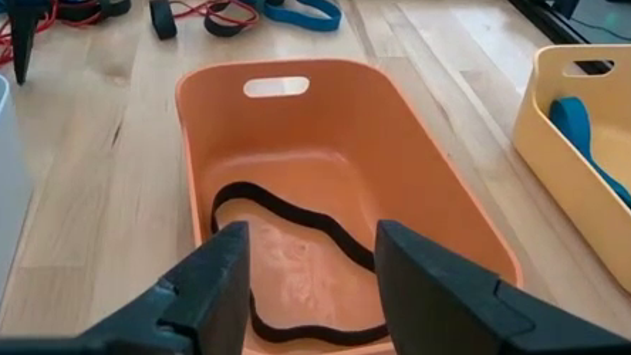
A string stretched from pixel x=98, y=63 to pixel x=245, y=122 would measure 0.192 meters.
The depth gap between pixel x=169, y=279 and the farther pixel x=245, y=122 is 0.259 meters.
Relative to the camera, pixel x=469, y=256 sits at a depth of 0.245 meters.
